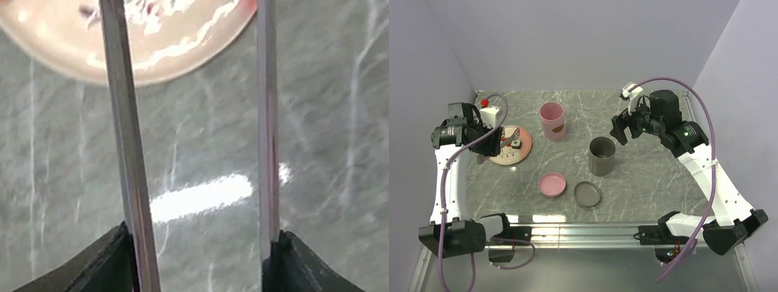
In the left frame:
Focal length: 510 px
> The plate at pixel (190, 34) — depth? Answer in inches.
About 13.9 inches.
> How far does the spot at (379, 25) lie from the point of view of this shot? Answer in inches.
It's 13.7 inches away.
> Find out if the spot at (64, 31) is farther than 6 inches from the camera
Yes.
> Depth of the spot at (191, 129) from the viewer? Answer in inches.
Depth: 14.7 inches.
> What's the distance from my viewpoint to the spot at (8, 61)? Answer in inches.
About 14.8 inches.
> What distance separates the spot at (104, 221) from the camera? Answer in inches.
Approximately 15.5 inches.
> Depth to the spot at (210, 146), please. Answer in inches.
I'd say 14.8 inches.
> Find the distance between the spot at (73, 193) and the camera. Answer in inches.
15.4 inches.
